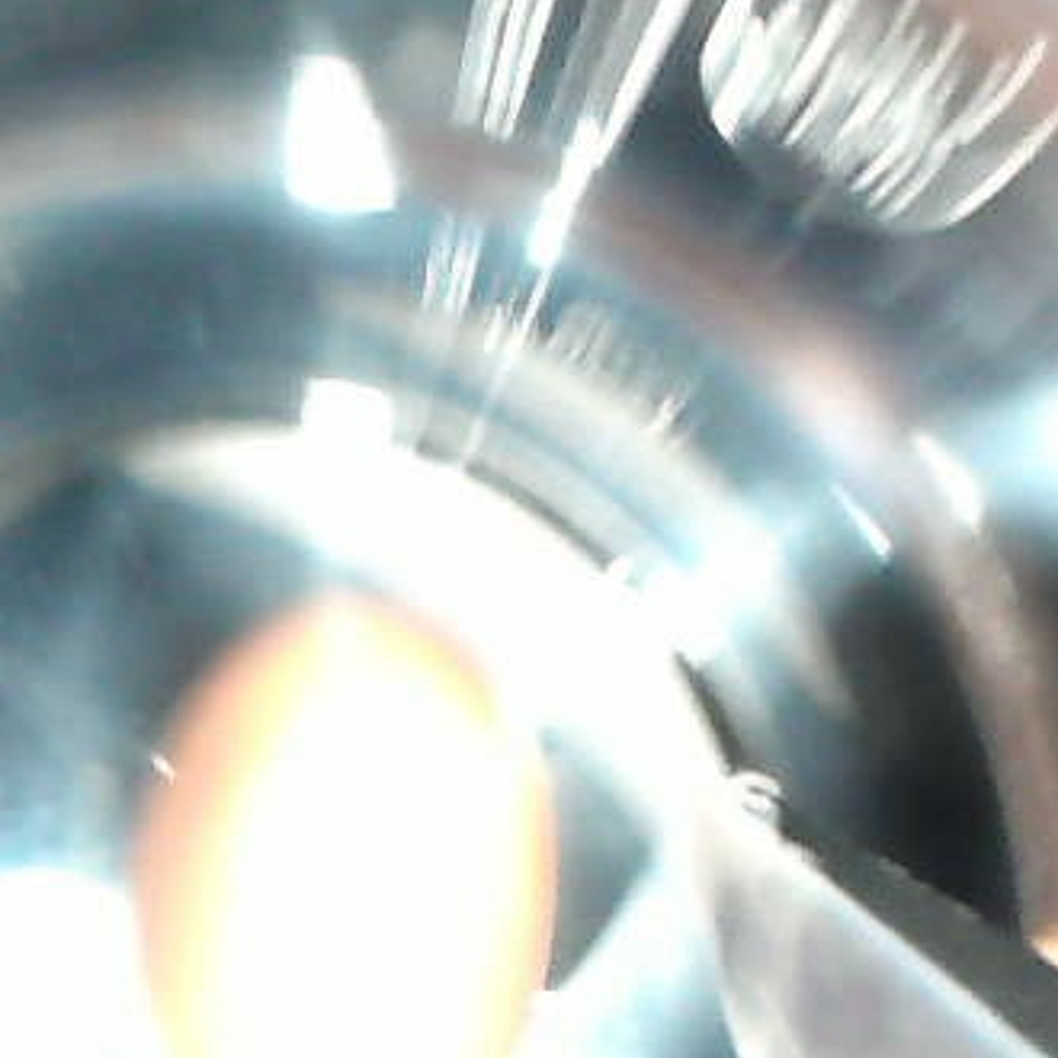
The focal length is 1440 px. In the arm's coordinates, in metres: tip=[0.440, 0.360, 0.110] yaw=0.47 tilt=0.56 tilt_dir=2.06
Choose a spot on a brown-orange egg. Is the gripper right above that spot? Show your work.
Brown-orange egg: pixel (344, 883)
Spot straight below the gripper: (328, 803)
Error right in the image ≈ 0.002 m
Error up in the image ≈ -0.010 m
Image right, in the arm's axes = (cos(yaw), sin(yaw)) = (cos(0.47), sin(0.47)) = (0.892, 0.453)
Image up, in the arm's axes = (-sin(yaw), cos(yaw)) = (-0.453, 0.892)
Move = error right · image right + error up · image up = 0.002 · (0.892, 0.453) + (-0.010) · (-0.453, 0.892) = (0.006, -0.008) m
New position = tip + move = (0.440, 0.360) + (0.006, -0.008) = (0.446, 0.352) m
Distance to move = √(0.006² + (-0.008)²) = 0.010 m
Lined up (within 0.02 m)? 0.010 < 0.02, so yes
